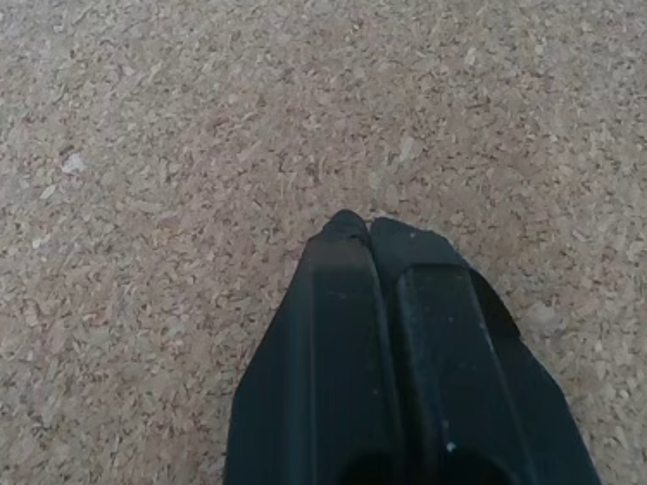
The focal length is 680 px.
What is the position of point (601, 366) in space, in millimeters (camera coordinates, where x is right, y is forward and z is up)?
(38, 94, -17)

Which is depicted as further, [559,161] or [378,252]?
[559,161]

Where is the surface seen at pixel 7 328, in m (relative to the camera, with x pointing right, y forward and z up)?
(-0.050, 0.108, -0.014)

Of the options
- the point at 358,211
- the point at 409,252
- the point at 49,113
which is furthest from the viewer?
the point at 49,113

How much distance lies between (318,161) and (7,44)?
8.1 centimetres

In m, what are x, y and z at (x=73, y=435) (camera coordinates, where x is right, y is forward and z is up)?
(-0.035, 0.098, -0.027)

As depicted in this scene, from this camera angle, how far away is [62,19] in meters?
0.15

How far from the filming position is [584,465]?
0.06 meters

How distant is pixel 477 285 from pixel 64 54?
0.345 feet

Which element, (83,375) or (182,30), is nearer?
(83,375)

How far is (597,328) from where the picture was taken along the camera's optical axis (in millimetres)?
97

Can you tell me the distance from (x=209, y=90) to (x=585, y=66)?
71mm

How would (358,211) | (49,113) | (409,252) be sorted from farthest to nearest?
(49,113), (358,211), (409,252)

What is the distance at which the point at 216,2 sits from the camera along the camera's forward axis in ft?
0.47

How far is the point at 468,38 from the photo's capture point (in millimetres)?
130

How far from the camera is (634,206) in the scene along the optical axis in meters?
0.11

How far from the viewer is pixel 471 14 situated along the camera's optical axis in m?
0.13

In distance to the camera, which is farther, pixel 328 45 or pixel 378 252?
pixel 328 45

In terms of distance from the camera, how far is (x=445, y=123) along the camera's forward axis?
119 millimetres

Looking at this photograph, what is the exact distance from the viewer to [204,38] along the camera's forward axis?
13.9cm

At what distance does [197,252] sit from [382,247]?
0.04 m

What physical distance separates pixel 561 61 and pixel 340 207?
5.1cm
